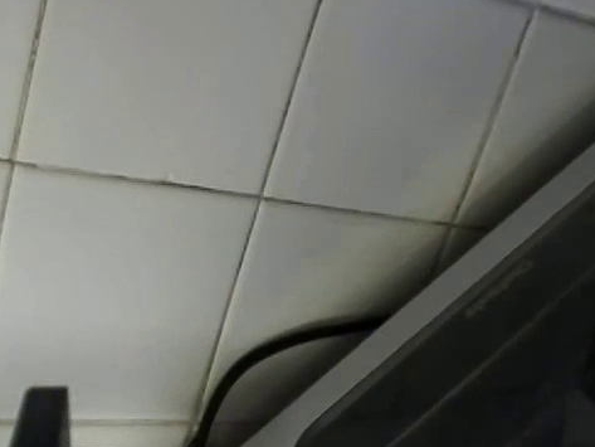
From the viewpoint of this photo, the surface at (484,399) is 18.5 in away.
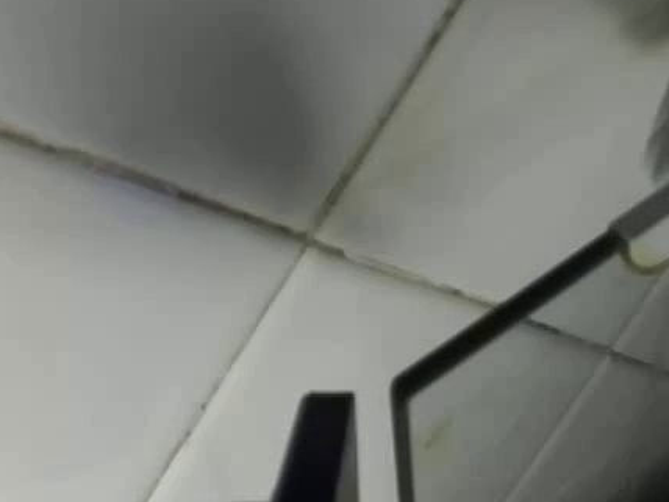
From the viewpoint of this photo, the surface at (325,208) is 6.9 in away.
